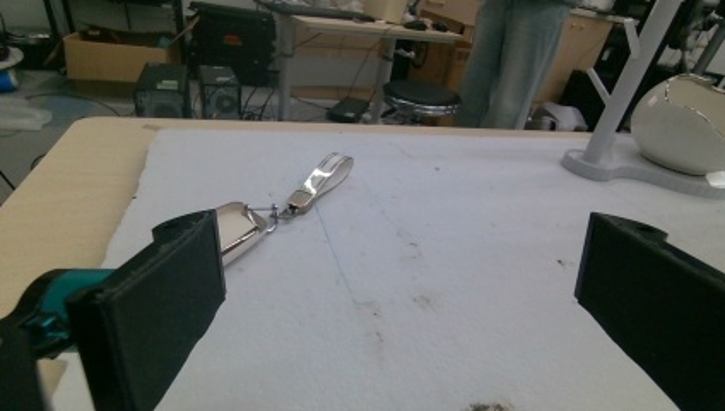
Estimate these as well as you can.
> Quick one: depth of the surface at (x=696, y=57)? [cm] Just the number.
215.8
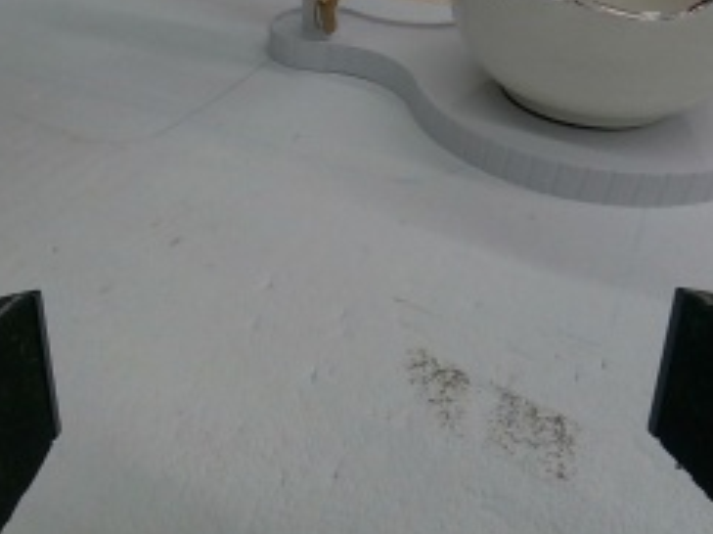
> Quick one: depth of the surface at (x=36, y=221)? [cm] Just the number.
23.6
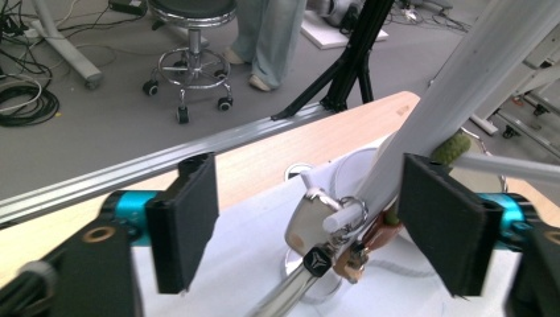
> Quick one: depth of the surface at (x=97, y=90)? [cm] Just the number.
121.8
